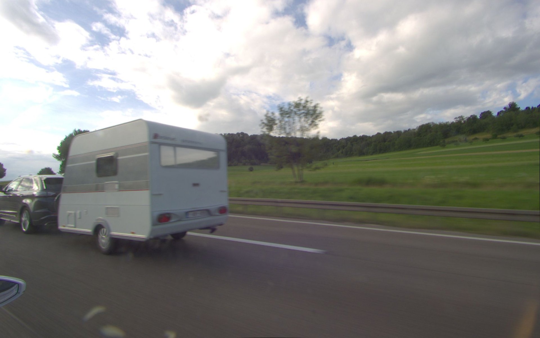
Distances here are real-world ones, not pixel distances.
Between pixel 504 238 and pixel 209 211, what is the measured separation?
798 centimetres

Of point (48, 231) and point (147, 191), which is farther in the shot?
point (48, 231)

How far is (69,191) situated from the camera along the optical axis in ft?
23.6

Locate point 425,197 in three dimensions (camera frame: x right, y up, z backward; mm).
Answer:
(8468, -1191, -15078)

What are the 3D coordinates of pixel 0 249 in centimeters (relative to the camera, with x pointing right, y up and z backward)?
(-580, -156, -594)

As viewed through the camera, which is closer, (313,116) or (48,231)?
(48,231)

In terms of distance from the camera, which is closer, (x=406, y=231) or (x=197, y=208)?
(x=197, y=208)

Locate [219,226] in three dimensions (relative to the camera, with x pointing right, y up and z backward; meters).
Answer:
(-0.84, -0.82, -4.56)

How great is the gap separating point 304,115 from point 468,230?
873 inches

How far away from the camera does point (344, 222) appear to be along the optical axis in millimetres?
10471

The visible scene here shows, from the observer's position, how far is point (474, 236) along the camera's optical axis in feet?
25.4

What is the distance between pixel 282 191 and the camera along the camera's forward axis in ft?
65.1

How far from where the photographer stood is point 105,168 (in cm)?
553

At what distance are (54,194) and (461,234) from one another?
37.0ft

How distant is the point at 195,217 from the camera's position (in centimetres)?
419

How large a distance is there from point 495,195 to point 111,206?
16.9 m

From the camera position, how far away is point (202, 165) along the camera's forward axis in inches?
172

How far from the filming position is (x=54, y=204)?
7.08 metres

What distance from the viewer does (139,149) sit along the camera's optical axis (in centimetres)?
491

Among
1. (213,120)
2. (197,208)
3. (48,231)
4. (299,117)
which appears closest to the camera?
(197,208)

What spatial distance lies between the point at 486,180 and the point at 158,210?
101ft

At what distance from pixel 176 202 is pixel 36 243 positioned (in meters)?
4.70

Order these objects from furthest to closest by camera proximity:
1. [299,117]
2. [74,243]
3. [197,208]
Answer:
[299,117]
[74,243]
[197,208]
